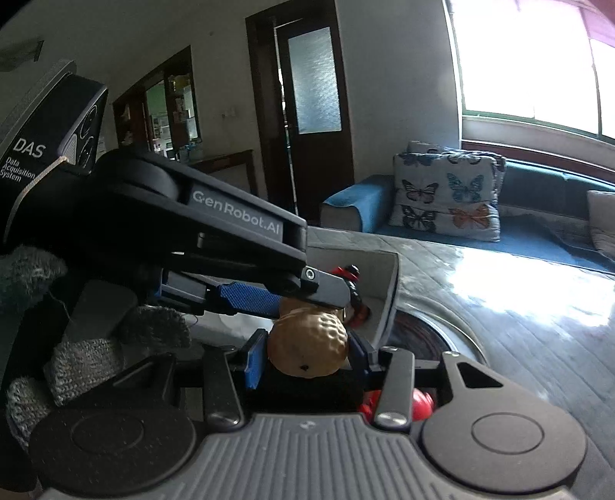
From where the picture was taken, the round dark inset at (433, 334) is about 0.3 meters away.
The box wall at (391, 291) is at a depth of 0.3 meters.
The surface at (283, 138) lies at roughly 2.5 meters from the camera.
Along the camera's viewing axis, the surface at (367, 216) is 1.3 meters out.
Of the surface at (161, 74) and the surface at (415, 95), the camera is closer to the surface at (415, 95).
